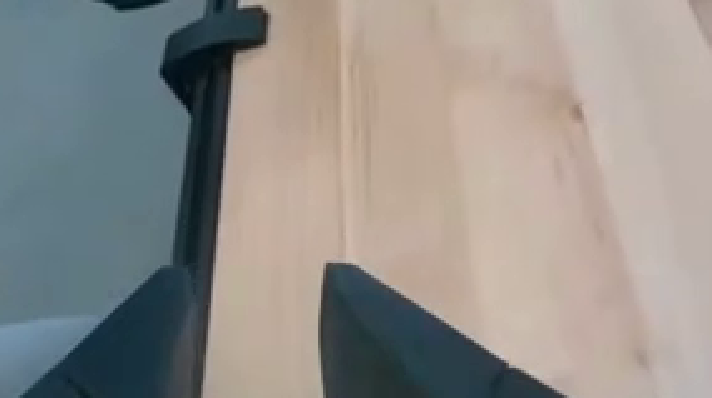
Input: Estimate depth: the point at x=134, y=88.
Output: 184.5 cm
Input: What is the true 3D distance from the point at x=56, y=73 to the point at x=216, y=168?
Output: 181.5 cm
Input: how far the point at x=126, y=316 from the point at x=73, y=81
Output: 202.5 cm
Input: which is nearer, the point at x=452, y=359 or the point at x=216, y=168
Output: the point at x=452, y=359
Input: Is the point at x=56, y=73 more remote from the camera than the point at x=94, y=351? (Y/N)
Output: Y
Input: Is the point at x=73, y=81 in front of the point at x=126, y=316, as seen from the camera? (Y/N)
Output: N
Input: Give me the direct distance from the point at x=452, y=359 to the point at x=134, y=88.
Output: 186.1 cm
